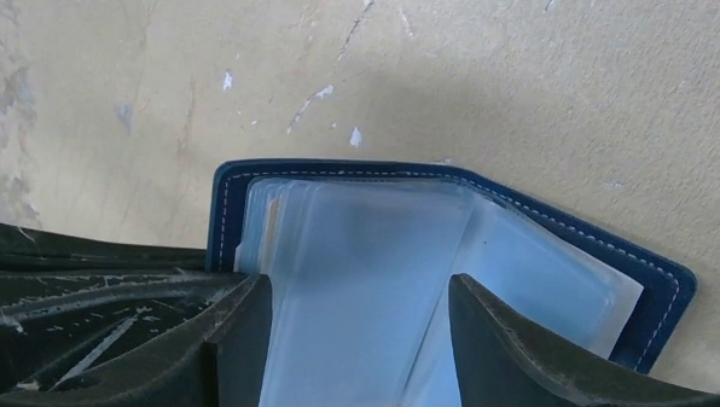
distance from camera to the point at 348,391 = 18.6 cm
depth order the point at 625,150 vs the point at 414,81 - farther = the point at 414,81
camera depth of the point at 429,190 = 16.9 cm
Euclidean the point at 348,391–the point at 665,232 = 11.6 cm
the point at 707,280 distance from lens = 14.3 cm
